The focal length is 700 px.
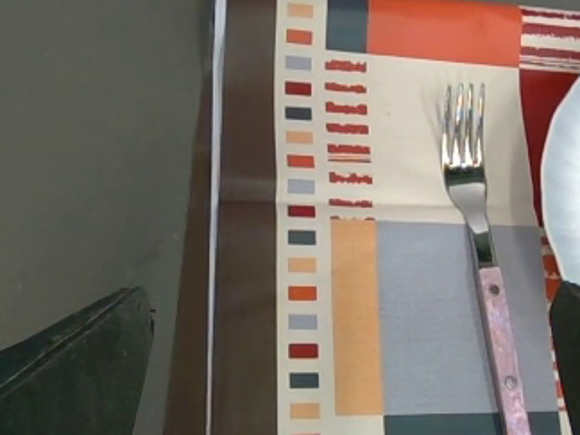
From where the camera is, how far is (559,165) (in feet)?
1.130

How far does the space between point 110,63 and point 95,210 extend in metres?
0.081

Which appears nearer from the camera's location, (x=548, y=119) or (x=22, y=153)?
(x=22, y=153)

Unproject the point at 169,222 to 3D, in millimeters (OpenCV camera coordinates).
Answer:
(-59, 3, 350)

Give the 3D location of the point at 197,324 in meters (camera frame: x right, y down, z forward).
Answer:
(-0.043, 0.051, 0.336)

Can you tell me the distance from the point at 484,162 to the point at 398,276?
8.2 cm

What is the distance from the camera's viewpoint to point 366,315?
347mm

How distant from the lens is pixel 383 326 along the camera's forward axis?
13.64 inches

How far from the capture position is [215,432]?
323 mm

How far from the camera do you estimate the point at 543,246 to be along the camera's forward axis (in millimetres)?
369

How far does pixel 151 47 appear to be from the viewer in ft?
1.239

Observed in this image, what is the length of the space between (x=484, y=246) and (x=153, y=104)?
0.188 metres

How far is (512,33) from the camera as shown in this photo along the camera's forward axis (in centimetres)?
39.6

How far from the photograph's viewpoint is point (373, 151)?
0.373m

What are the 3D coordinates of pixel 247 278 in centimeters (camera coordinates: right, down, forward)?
(-2.0, 3.0, 34.5)

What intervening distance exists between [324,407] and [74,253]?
0.458 feet

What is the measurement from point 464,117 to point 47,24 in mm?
228

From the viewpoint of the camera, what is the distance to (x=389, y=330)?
346mm

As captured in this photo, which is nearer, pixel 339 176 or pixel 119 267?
pixel 119 267

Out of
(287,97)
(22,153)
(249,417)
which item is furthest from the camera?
(287,97)

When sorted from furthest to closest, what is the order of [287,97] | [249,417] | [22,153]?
[287,97], [22,153], [249,417]

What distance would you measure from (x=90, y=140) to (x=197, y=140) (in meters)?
0.053

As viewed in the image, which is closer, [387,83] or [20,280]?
[20,280]
